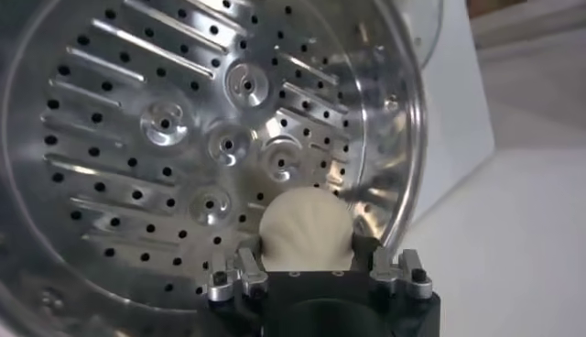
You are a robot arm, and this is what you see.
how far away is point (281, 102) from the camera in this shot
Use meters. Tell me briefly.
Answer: 0.266 m or so.
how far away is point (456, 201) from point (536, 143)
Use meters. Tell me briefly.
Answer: Somewhere around 0.241 m.
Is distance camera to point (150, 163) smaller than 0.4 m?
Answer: yep
